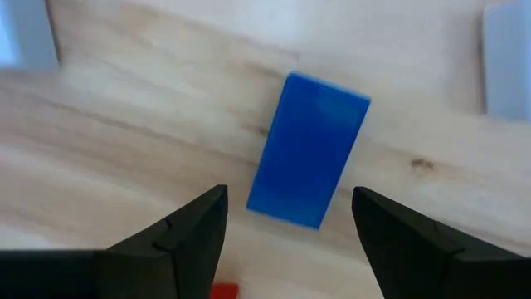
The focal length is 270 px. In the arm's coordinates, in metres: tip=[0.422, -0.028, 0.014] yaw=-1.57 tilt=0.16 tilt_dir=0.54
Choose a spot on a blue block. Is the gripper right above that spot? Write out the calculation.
Blue block: at (307, 149)
Going straight down, the gripper lands at: (291, 188)
Gap right in the picture: about 0.006 m
Gap up in the picture: about 0.017 m
Picture right, in the arm's axes = (cos(yaw), sin(yaw)) = (cos(-1.57), sin(-1.57)) = (0.001, -1.000)
Picture up, in the arm's axes = (-sin(yaw), cos(yaw)) = (1.000, 0.001)
Move = gap right * picture right + gap up * picture up = 0.006 * (0.001, -1.000) + 0.017 * (1.000, 0.001) = (0.017, -0.006) m
New position = tip + move = (0.422, -0.028) + (0.017, -0.006) = (0.439, -0.034) m
Length of the move = sqrt(0.017^2 + (-0.006)^2) = 0.018 m
Lined up (within 0.02 m)? 0.018 < 0.02, so yes
